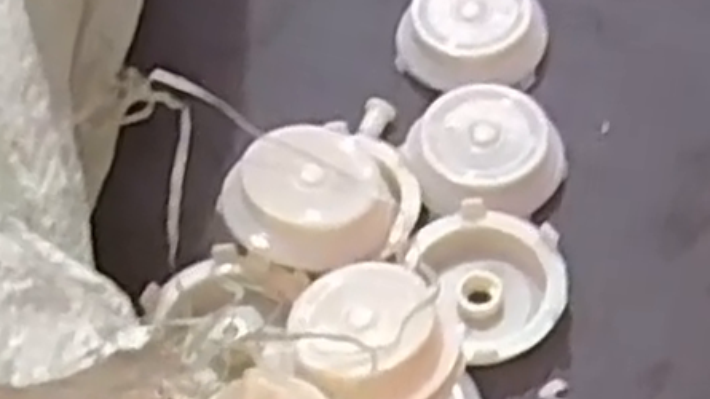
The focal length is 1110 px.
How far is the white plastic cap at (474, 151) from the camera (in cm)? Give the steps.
Edges: (400, 151), (565, 151)
True size: about 5.7 cm
Size in the image = 565 - 400 = 165 px
Depth = focal length * true size / size in the image = 1110 * 5.7 / 165 = 38.3 cm
